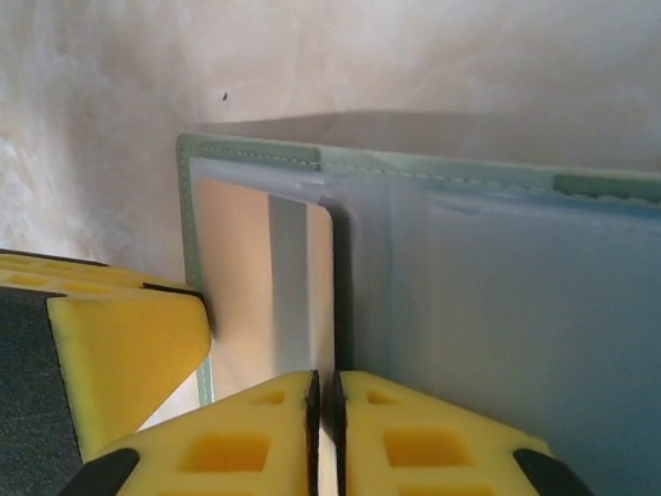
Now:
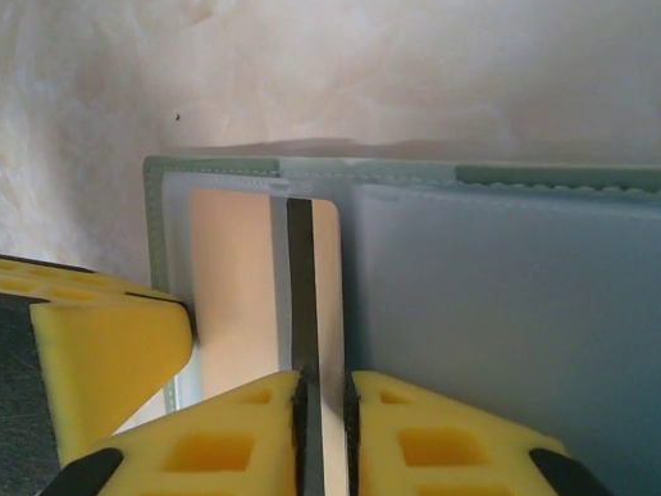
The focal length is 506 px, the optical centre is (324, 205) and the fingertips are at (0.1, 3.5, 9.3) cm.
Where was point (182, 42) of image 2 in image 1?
[234, 11]
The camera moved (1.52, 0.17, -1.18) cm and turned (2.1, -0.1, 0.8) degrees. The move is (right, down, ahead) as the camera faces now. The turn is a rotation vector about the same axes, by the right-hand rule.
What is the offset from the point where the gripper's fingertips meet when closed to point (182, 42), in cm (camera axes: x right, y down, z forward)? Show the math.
Same point in image 1: (234, 11)
Lens distortion: small
Without the rotation = (234, 11) rotated by (-2.1, 0.1, -0.8) degrees = (234, 33)
Parallax in x = 234 − 182 = 52 px
Pixels from centre = 234 − 324 = -90 px
Depth = (focal length × move right − pixels from centre × move ahead) / parallax = (506 × 1.52 − (-90) × (-1.18)) / 52 = (769.12 − 106.2) / 52 = 662.92 / 52 = 12.7 cm
Right of the camera = (x − centre x) × depth / focal length = (182 − 324) × 12.7 / 506 = -3.6 cm
Down from the camera = (y − centre y) × depth / focal length = (42 − 205) × 12.7 / 506 = -4.1 cm
From the fingertips = (right, down, depth) − fingertips = (-3.6, -4.1, 12.7) − (0.1, 3.5, 9.3) = (-3.7, -7.6, 3.4) cm
Between the fingers? no
